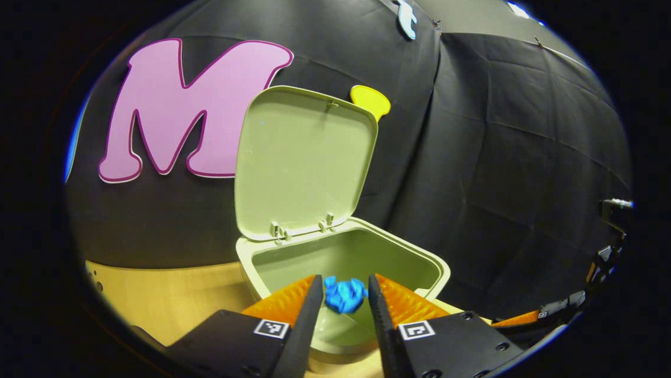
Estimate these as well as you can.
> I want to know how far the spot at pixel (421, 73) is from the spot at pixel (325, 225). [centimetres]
approximately 73.9 cm
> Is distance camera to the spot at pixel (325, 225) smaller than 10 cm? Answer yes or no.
no
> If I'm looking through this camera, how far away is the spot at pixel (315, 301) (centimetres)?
approximately 10.9 cm
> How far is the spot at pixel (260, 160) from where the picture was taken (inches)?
approximately 7.3 in
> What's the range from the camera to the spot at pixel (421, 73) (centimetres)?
approximately 56.4 cm
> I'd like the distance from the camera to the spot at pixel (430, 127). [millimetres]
approximately 738 mm
